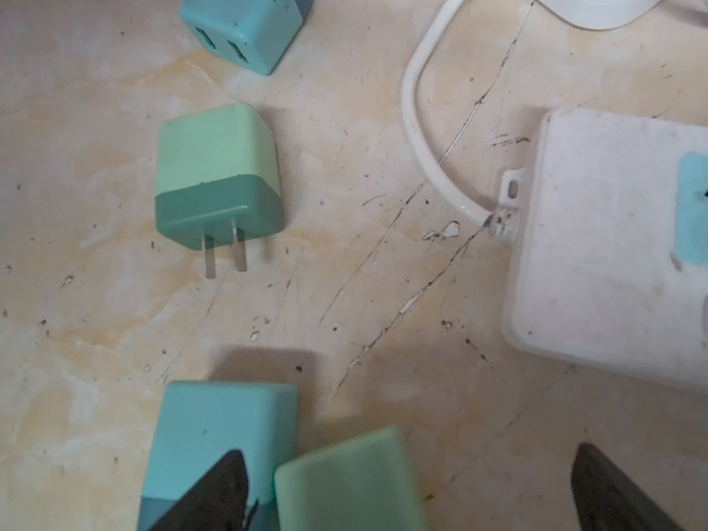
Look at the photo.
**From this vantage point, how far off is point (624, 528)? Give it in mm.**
Somewhere near 67 mm.

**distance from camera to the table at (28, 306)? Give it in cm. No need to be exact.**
Roughly 19 cm from the viewpoint.

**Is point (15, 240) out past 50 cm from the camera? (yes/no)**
No

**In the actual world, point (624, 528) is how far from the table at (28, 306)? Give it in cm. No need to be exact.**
Best guess: 23 cm.

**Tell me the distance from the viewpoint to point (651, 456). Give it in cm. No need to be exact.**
12 cm, roughly.

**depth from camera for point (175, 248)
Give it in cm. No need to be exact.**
18 cm, roughly.

